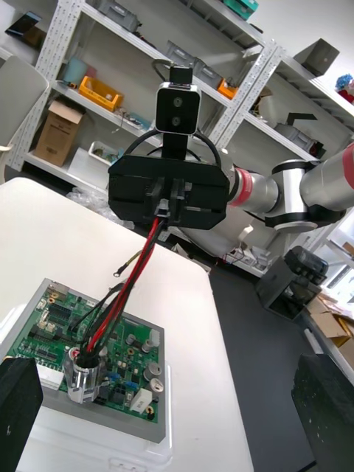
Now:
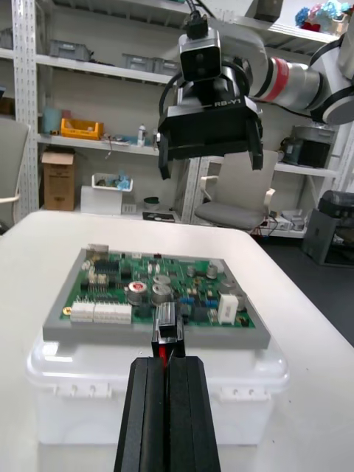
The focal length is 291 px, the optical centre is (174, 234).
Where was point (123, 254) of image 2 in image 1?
[79, 298]
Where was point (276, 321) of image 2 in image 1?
[192, 380]
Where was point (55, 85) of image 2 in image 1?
[92, 38]
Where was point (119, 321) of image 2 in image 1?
[47, 385]
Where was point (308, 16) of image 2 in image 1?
[349, 84]
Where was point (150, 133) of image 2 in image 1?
hidden
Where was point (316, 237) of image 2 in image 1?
[272, 283]
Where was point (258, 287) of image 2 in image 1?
[191, 339]
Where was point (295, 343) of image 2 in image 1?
[198, 408]
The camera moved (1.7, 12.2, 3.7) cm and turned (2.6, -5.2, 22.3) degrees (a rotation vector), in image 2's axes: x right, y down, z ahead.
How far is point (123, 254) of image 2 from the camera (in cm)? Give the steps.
Match in image 1: (79, 298)
Lens distortion: small
Corrected for the turn = (79, 298) rotated by (-2.6, 5.2, -22.3) degrees = (139, 336)
Disparity in y = 336 - 254 = 82 px
Pixels from centre = 336 - 234 = 102 px
Depth = (focal length * move down - pixels from centre * move ahead) / disparity = (291 * 12.2 - 102 * 3.7) / 82 = (3550.2 - 377.4) / 82 = 3172.8 / 82 = 38.7 cm
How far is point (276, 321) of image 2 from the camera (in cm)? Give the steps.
Match in image 1: (192, 380)
Lens distortion: small
Corrected for the turn = (192, 380) rotated by (-2.6, 5.2, -22.3) degrees = (278, 376)
Disparity in y = 376 - 321 = 55 px
Pixels from centre = 376 - 234 = 142 px
Depth = (focal length * move down - pixels from centre * move ahead) / disparity = (291 * 12.2 - 142 * 3.7) / 55 = (3550.2 - 525.4) / 55 = 3024.8 / 55 = 55.0 cm
